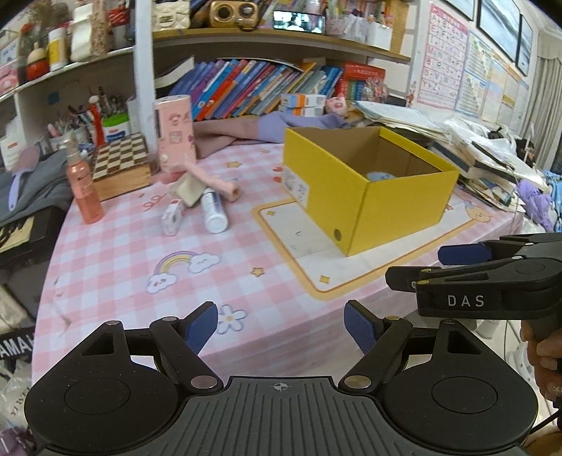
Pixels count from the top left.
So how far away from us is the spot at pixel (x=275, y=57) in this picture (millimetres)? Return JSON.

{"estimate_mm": 775}

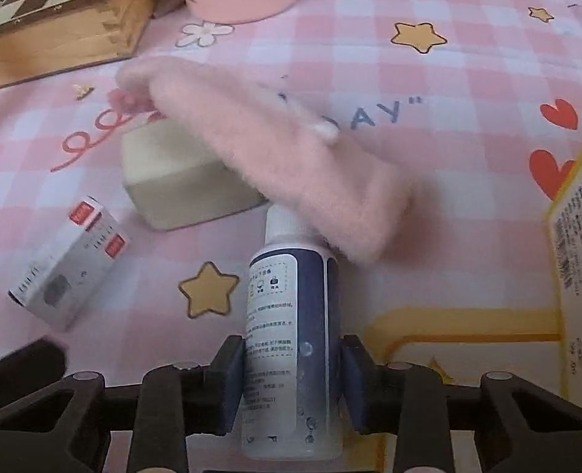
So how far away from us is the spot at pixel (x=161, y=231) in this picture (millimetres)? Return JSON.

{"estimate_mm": 210}

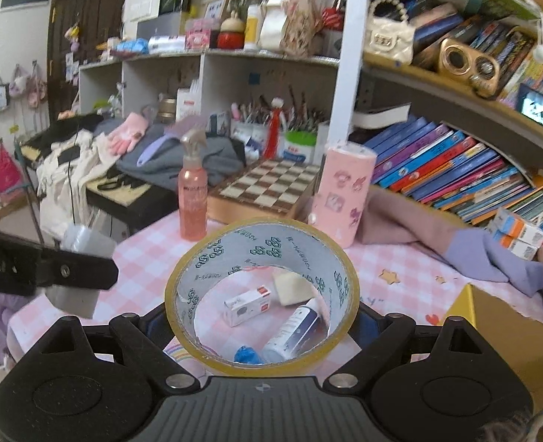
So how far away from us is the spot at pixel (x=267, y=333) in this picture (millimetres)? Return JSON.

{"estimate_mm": 299}

